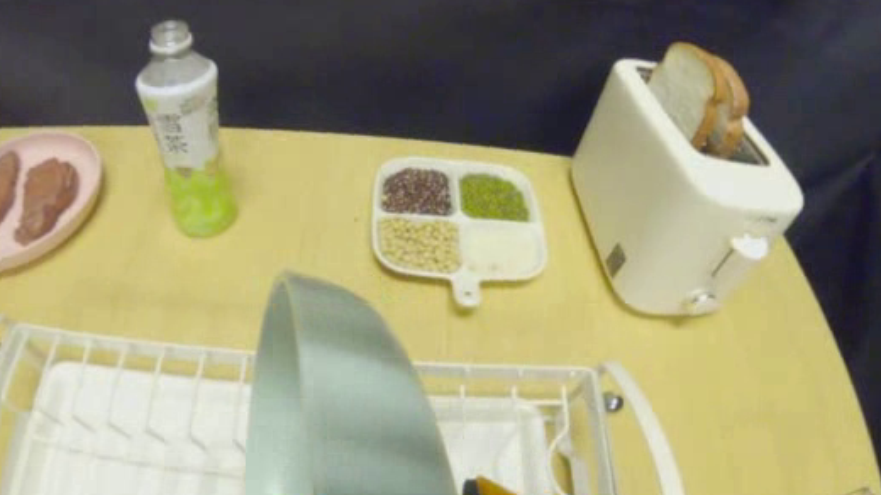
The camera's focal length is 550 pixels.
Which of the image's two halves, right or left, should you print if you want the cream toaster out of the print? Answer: left
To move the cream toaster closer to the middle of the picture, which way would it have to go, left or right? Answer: left
